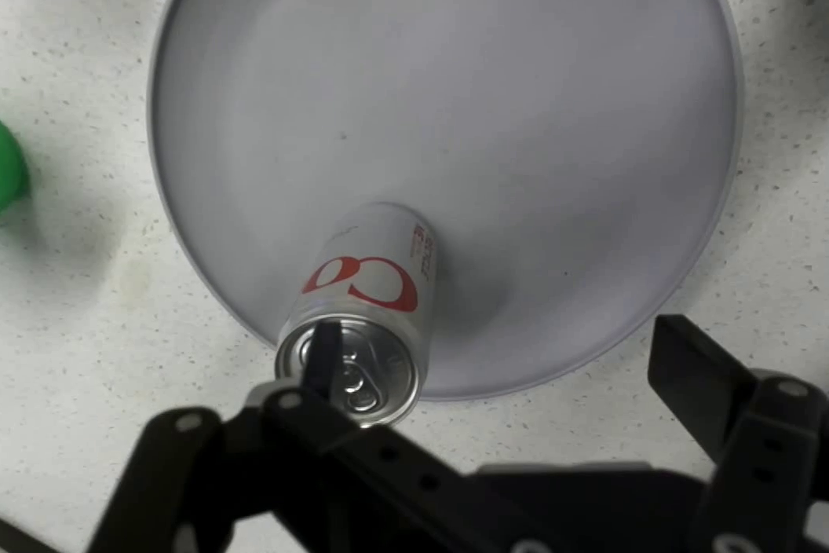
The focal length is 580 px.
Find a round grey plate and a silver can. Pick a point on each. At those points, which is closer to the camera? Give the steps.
Round grey plate: at (529, 116), depth ≈ 25.6 cm
Silver can: at (369, 283), depth ≈ 20.6 cm
Depths: 20.6 < 25.6
Answer: silver can
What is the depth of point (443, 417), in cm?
33.9
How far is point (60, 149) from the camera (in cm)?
28.7
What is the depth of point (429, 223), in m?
0.283
